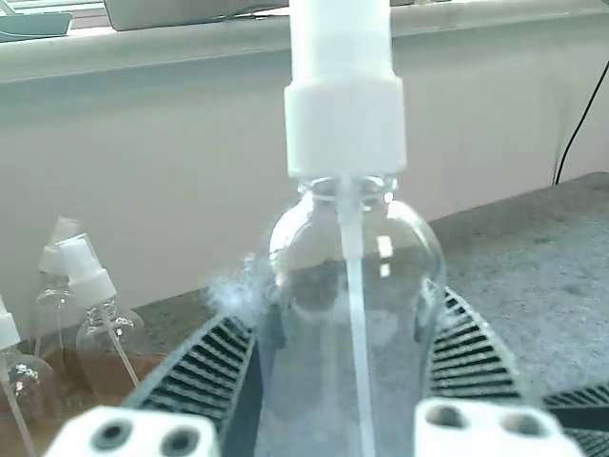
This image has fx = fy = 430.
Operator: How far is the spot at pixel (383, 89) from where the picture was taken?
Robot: 7.6 cm
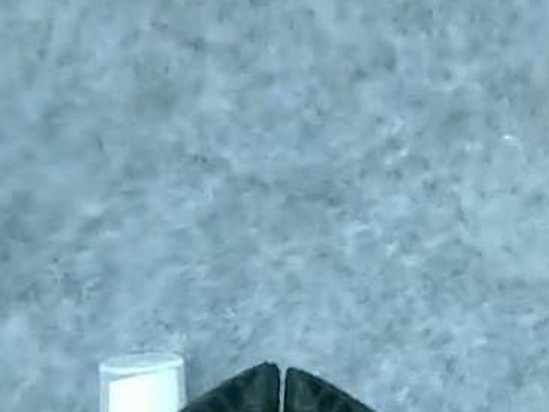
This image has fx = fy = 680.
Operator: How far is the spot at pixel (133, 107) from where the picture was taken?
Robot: 14.8 cm
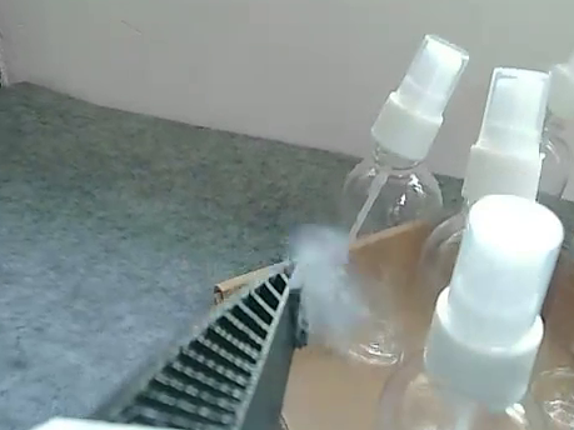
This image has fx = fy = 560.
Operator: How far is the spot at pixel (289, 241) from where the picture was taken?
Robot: 33.8 cm
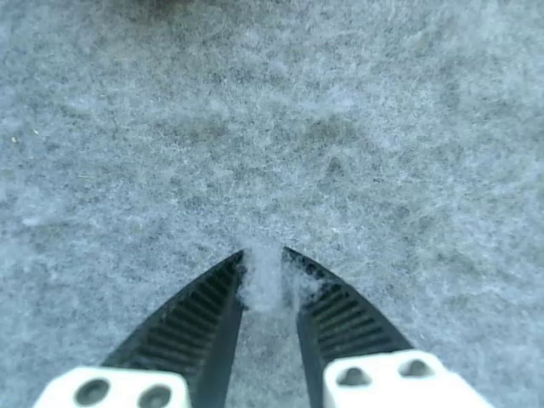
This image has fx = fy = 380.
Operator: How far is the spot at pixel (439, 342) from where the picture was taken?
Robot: 13.0 cm
